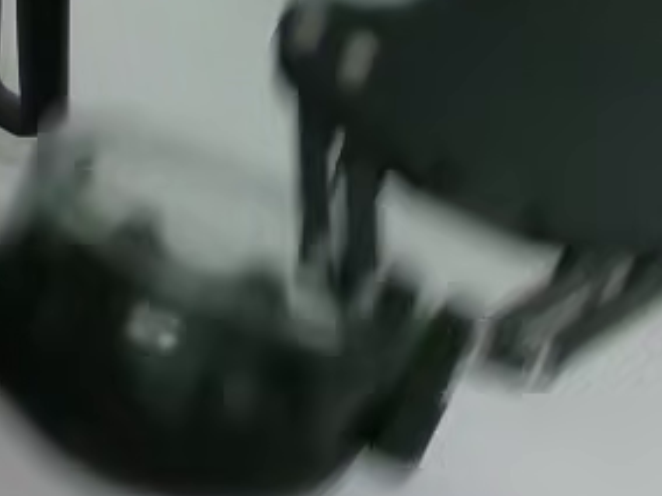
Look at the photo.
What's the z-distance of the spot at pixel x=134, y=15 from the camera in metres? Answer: 0.690
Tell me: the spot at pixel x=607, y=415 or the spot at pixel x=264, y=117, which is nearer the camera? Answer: spot at pixel x=607, y=415
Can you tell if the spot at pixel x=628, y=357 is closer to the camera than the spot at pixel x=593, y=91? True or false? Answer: false
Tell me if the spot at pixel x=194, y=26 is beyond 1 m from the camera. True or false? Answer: false
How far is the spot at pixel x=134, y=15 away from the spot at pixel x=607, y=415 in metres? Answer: 0.324
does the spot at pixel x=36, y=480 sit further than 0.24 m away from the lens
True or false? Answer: true
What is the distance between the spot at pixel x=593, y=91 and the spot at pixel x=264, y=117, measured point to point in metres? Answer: 0.369
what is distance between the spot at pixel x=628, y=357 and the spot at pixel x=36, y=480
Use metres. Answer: 0.247
